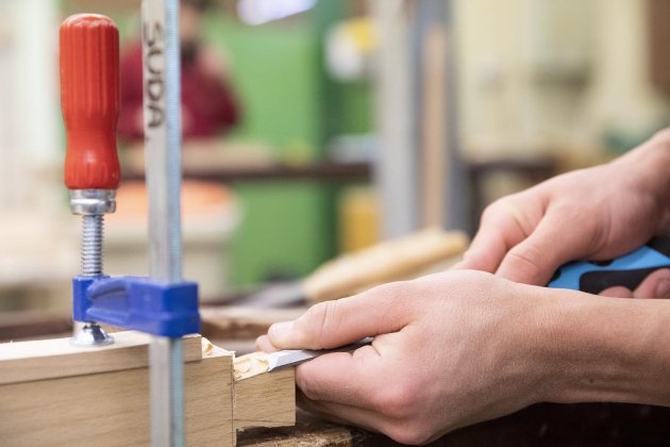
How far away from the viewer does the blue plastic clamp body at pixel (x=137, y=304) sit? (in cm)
I'd estimate 63.5 cm.

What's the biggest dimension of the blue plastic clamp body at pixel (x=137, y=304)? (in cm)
About 6.4 cm.

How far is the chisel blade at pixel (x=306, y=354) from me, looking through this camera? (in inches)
About 28.6 in from the camera.

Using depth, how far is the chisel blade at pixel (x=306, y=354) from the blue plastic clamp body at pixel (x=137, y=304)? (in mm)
Best guess: 128 mm.

